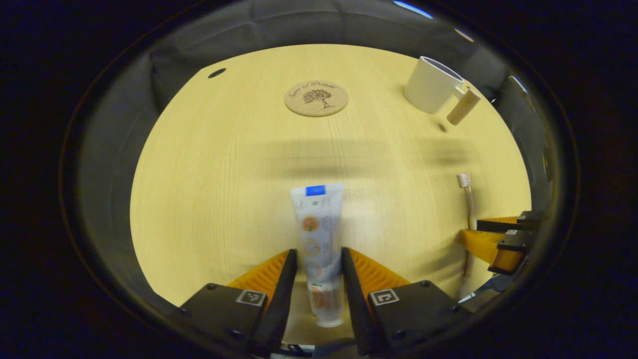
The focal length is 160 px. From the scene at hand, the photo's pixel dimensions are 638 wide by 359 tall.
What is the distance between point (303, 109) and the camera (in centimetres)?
19.0

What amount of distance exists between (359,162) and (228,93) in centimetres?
27.2

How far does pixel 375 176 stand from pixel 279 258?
0.13 metres

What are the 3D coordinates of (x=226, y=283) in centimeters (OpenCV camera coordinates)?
(-10.6, 12.8, 12.4)

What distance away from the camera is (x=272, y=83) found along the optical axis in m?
0.22

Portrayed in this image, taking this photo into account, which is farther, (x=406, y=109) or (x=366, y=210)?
(x=406, y=109)

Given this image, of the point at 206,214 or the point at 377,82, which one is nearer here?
the point at 206,214

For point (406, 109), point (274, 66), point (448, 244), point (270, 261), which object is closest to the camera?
point (270, 261)

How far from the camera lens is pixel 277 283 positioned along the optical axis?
0.09m

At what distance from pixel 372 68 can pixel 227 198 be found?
0.39 metres

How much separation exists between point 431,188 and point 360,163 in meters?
0.10

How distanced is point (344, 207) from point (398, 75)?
35.4cm

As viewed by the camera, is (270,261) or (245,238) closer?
(270,261)

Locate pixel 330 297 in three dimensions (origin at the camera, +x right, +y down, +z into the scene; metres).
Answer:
(0.010, 0.118, 0.110)

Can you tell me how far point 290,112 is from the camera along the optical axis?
0.625 feet

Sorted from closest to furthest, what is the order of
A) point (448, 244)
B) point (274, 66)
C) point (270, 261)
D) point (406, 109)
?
point (270, 261), point (448, 244), point (406, 109), point (274, 66)

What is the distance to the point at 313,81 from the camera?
0.706 feet

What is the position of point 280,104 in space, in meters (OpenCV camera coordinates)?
(-0.055, -0.129, 0.197)

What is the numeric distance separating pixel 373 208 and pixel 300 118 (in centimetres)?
14.9

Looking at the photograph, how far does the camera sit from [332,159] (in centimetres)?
16.9

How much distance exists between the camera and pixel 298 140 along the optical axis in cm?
17.6

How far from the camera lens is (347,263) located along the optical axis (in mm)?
114

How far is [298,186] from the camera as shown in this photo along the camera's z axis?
15.9cm
